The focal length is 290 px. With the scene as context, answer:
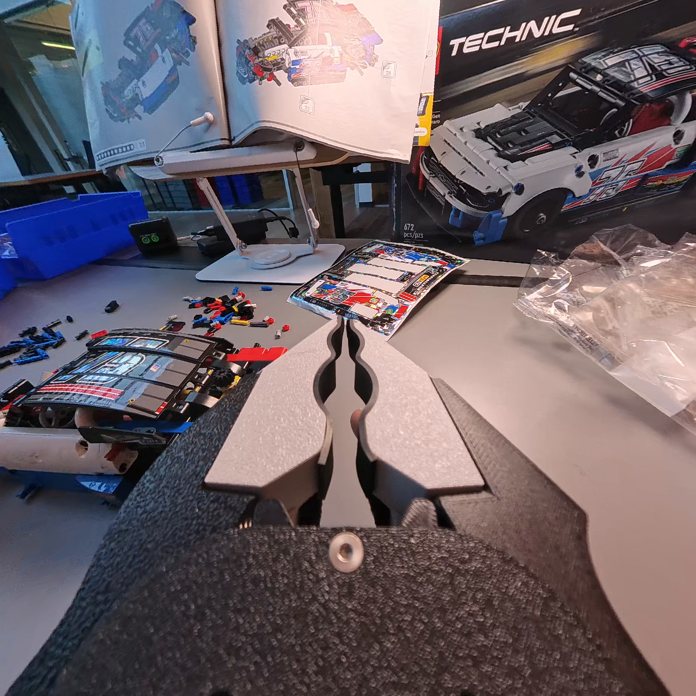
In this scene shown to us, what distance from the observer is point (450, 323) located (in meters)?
0.310

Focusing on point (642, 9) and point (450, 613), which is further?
point (642, 9)

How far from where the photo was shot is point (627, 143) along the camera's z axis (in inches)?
11.69

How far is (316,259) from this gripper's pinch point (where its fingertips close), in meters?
0.370

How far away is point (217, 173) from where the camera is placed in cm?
39.8

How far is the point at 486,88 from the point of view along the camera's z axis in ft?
1.067

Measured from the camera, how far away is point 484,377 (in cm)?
24.3

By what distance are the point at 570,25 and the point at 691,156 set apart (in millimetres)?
170

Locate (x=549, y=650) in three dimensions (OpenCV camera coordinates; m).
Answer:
(0.027, 0.041, 0.040)

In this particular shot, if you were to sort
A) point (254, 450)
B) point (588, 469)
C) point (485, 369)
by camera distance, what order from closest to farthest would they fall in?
point (254, 450) → point (588, 469) → point (485, 369)

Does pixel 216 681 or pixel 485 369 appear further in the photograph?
pixel 485 369

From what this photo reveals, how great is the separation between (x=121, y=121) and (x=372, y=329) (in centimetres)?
43.8

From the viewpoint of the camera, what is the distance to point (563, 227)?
1.190 ft

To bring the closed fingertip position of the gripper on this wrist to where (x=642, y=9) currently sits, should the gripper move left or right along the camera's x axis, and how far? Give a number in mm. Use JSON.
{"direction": "right", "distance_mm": 253}

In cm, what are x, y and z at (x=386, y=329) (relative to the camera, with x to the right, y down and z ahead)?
(4.1, -2.0, 30.7)

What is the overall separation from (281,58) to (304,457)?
42.3 centimetres

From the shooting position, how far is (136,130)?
386 mm

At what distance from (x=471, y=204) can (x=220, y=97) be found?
33.7cm

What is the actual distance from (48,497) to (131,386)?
0.108m

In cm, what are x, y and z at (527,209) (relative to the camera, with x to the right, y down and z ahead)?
(22.7, -17.5, 36.9)

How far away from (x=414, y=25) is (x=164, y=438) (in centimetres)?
46.0

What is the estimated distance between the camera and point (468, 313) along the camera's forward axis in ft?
1.060

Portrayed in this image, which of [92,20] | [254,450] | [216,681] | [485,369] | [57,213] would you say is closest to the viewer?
[216,681]

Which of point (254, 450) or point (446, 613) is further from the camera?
point (254, 450)

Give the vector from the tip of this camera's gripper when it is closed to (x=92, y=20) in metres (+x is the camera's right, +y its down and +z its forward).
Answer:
(-0.313, -0.387, 0.206)

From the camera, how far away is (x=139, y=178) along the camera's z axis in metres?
4.890

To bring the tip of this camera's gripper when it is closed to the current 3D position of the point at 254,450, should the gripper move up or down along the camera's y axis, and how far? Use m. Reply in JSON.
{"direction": "down", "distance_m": 0.039}
